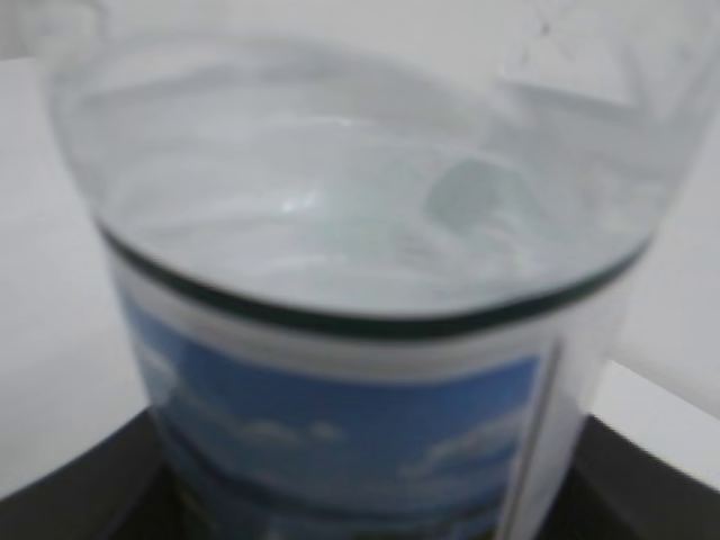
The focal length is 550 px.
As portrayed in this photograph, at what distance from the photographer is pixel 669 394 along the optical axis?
41.0 cm

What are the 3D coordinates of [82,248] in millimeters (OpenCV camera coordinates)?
(-235, -1, 468)

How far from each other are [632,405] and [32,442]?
1.265ft

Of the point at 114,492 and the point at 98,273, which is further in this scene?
the point at 98,273

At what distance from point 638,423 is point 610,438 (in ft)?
1.15

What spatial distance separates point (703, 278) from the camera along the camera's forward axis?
38.1cm

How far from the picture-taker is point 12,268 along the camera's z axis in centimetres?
43.4

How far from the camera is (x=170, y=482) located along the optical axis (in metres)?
0.07

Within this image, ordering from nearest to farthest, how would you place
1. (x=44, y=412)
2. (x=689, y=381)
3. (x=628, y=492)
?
(x=628, y=492) < (x=44, y=412) < (x=689, y=381)

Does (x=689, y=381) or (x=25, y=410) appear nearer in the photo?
(x=25, y=410)

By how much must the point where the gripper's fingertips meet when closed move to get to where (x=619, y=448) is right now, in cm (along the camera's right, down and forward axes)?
(3.7, 0.2, -4.4)

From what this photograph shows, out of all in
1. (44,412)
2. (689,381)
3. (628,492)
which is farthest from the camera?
(689,381)

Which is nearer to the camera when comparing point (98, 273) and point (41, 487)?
point (41, 487)

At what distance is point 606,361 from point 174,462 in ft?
1.36

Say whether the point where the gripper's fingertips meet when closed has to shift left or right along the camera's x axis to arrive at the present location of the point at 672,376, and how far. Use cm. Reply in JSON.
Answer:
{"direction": "right", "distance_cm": 23.6}

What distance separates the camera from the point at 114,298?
1.380 feet

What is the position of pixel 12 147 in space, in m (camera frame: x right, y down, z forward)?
(-0.375, -0.108, 0.597)

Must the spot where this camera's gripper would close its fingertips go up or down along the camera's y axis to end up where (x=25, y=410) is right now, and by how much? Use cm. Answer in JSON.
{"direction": "down", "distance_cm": 7.0}

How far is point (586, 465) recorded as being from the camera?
7.4cm

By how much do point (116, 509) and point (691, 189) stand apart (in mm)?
394

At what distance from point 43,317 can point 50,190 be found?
0.636ft

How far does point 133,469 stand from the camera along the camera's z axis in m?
0.07

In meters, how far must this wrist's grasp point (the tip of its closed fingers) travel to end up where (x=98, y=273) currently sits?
0.38

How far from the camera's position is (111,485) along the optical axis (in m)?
0.07

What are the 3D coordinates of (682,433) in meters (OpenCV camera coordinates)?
(0.218, 0.126, 0.379)

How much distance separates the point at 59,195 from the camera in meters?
0.53
